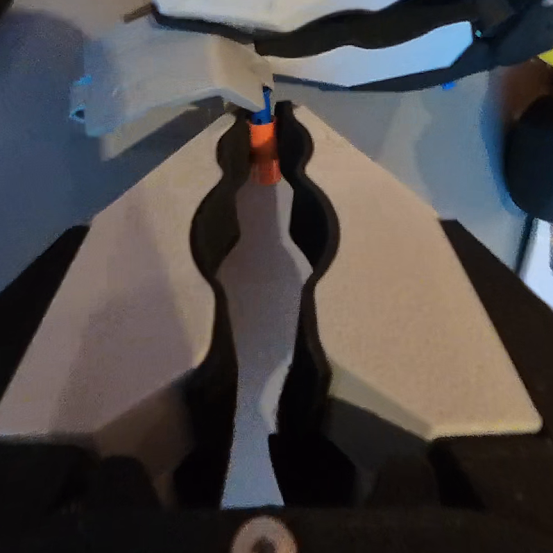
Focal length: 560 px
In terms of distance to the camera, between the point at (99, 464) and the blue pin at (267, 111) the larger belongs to the blue pin at (267, 111).
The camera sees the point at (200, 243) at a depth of 3.7 inches.
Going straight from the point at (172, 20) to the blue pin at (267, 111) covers 1.2 inches.
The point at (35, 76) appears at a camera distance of 5.1 inches.
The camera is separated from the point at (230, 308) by 6.6 inches.
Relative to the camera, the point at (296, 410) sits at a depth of 7.3 inches.
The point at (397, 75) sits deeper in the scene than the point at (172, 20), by 2.2 inches.
